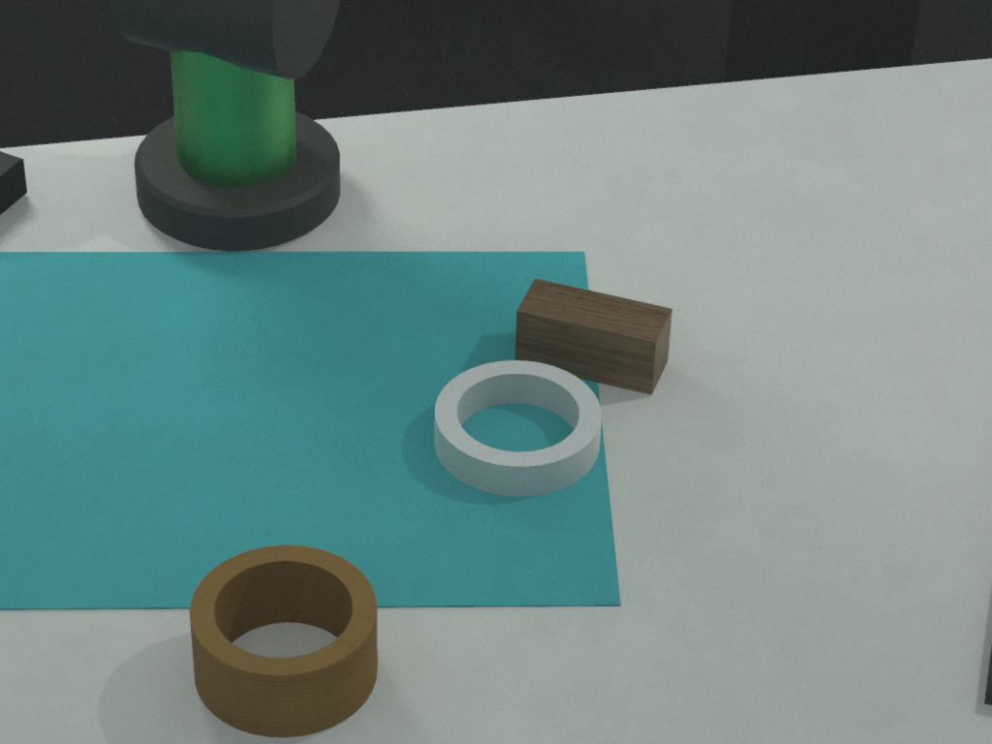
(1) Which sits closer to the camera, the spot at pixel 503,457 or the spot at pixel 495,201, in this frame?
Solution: The spot at pixel 503,457.
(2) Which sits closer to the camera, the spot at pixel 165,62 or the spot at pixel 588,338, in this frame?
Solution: The spot at pixel 588,338.
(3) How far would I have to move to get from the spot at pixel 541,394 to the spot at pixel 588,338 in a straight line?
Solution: 0.05m.
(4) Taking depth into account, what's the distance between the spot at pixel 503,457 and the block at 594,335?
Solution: 0.12m.
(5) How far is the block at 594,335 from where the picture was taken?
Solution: 1.59m.
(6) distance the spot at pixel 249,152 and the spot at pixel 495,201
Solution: 0.18m.
